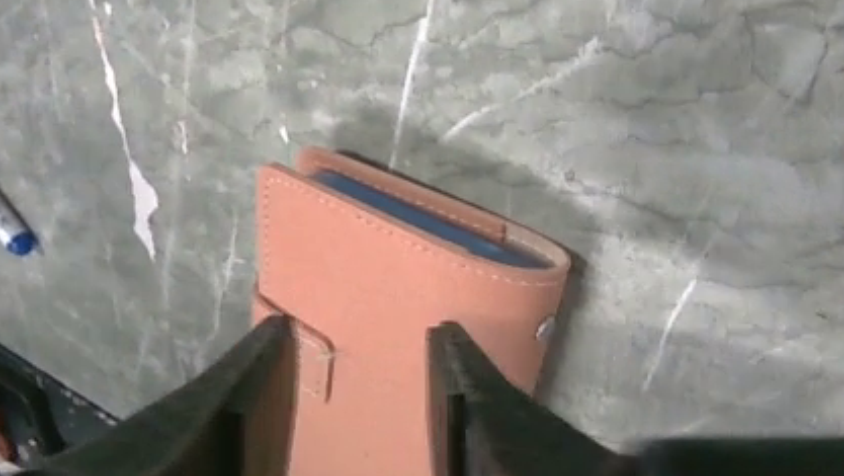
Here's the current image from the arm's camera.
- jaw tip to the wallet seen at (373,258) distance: 0.030 metres.
